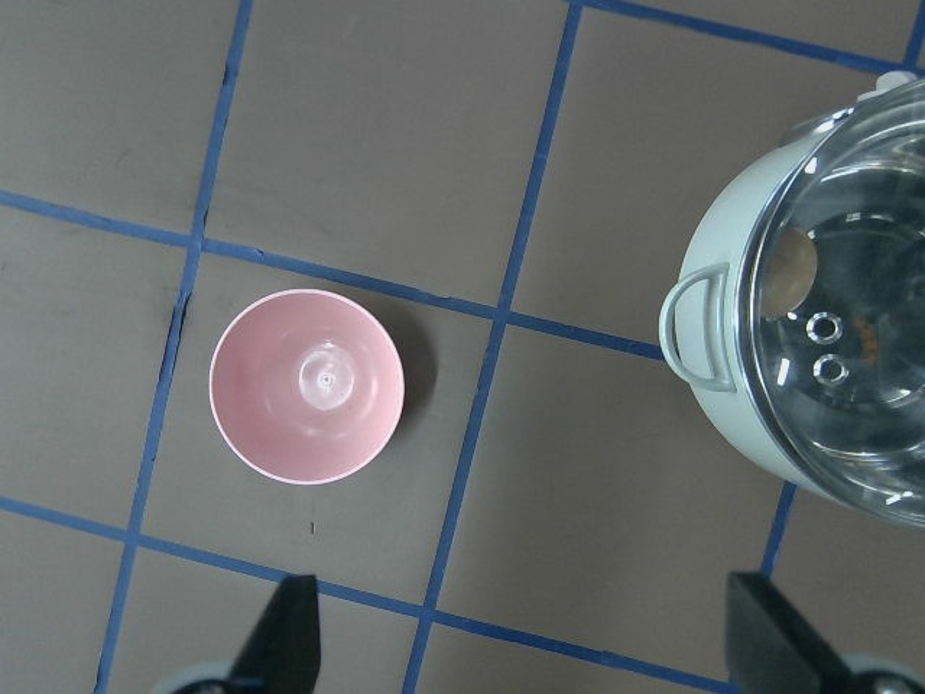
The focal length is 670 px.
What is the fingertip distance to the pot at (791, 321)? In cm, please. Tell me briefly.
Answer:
The pot at (791, 321) sits 35.8 centimetres from the gripper's fingertips.
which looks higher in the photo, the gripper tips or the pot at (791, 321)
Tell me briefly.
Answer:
In the photo, the pot at (791, 321) appears higher than the gripper tips.
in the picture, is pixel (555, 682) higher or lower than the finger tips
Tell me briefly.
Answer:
Pixel (555, 682) is lower in the picture.
